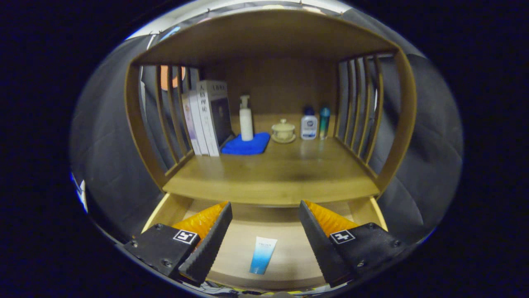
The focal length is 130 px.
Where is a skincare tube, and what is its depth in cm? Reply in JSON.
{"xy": [265, 243], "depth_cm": 24.0}
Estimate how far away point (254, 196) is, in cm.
24.4
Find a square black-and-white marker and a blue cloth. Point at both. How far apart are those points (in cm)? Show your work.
Square black-and-white marker: at (342, 236), depth ≈ 6.0 cm
Blue cloth: at (237, 147), depth ≈ 41.4 cm
Offset in the image plane ≈ 16.7 cm
Depth offset = 41.4 − 6.0 = 35.4 cm
Straight-line distance = √(offset in the image plane² + depth offset²) = √(16.7² + 35.4²) = 39.1 cm
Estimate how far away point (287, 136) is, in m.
0.441
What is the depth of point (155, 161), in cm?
23.2
